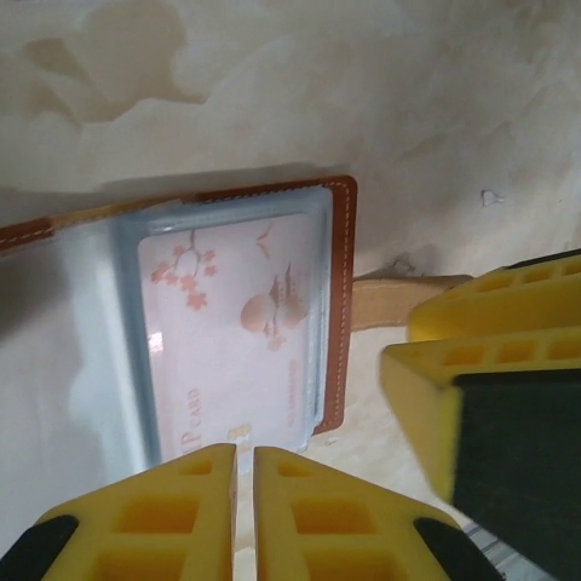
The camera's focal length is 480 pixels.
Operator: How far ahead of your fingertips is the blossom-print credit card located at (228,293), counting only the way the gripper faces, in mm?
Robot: 57
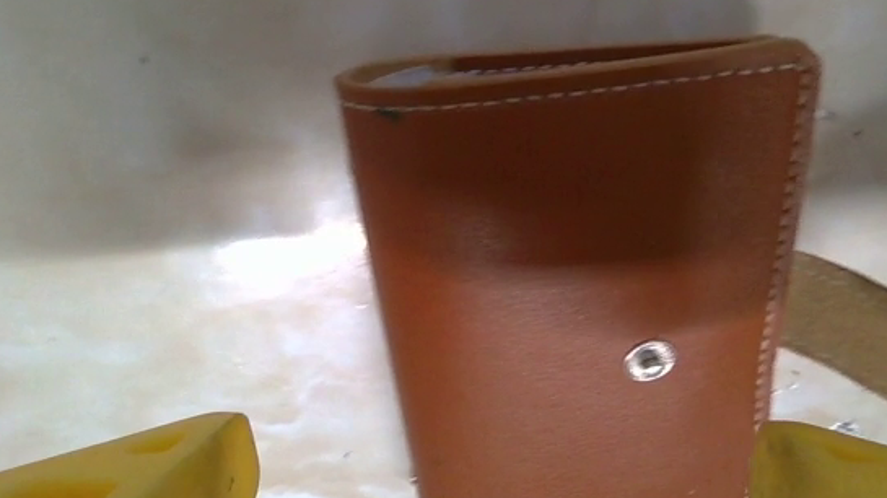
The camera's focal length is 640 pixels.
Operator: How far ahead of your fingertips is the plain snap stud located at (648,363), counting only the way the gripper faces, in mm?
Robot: 22
